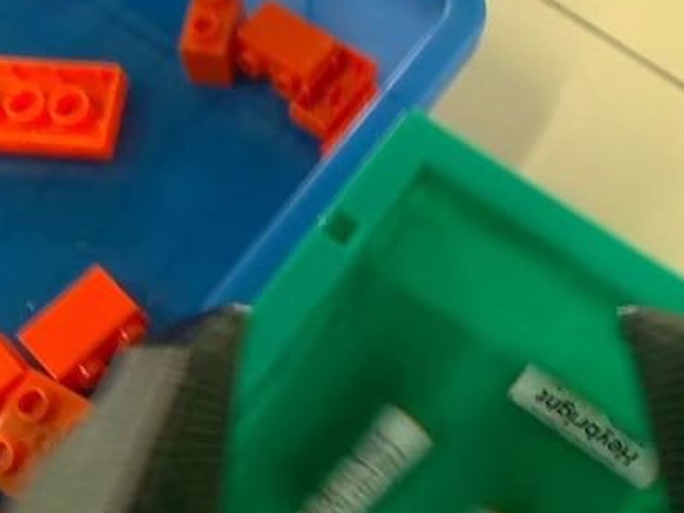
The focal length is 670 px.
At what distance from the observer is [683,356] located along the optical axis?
83mm

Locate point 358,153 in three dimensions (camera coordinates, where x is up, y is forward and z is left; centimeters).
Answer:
(2.9, 18.9, -0.5)

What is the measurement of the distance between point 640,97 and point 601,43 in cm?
2.4

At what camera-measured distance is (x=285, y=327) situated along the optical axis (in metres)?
0.15

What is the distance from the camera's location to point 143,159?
0.23m

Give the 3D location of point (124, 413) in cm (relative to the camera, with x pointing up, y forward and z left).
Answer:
(-1.6, 6.8, 2.2)

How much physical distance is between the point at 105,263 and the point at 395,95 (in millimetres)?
105

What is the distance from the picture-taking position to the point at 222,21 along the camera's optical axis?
22.3 centimetres

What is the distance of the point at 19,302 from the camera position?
0.21 metres

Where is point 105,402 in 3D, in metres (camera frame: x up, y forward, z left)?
(-0.015, 0.069, 0.025)

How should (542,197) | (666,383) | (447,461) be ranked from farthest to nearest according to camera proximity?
(447,461) > (542,197) > (666,383)

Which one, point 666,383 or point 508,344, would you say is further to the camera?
point 508,344

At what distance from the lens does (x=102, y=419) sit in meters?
0.07

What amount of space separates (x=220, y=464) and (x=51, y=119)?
17.7 cm

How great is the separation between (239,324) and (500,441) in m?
0.12

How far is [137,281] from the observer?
0.21 meters

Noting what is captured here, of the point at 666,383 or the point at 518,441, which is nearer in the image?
the point at 666,383

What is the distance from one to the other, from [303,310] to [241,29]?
0.388 ft

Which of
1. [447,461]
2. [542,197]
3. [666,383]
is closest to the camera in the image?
[666,383]

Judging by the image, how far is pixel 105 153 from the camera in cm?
22.3

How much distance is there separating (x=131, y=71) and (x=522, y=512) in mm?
195

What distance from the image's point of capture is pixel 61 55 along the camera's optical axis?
0.794 ft

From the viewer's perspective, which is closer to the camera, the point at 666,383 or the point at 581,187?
the point at 666,383
